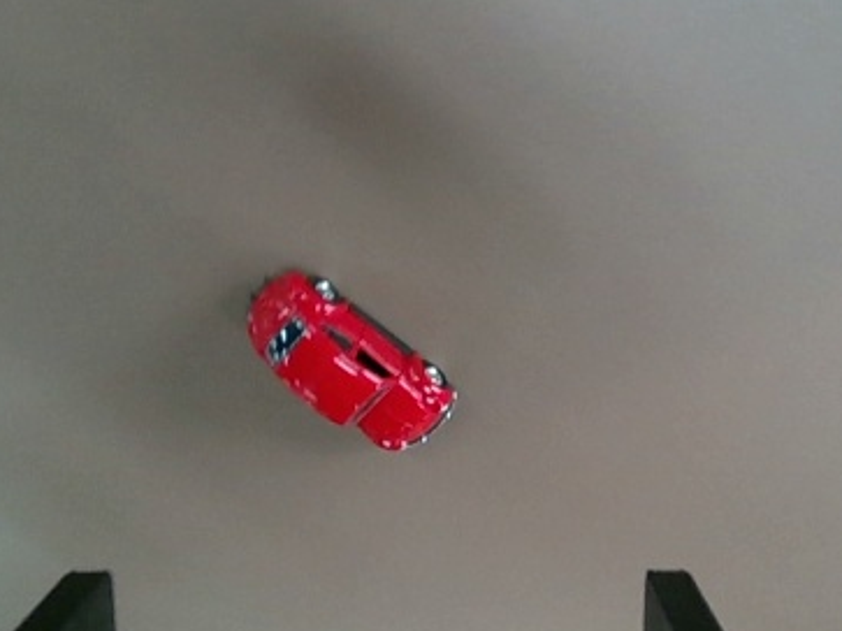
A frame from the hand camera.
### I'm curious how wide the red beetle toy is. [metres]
0.048

